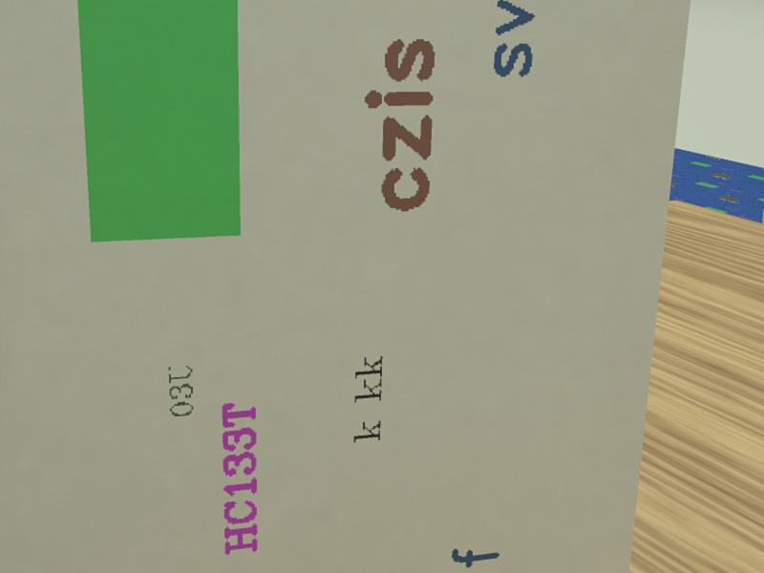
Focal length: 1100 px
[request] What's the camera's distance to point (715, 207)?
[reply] about 174.8 in
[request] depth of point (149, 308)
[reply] about 8.5 in
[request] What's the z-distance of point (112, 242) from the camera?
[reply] about 8.2 in
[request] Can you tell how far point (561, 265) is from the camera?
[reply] about 9.3 in
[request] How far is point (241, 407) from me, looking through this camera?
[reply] about 8.9 in
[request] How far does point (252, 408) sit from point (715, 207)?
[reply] about 175.0 in
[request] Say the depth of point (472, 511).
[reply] about 9.8 in
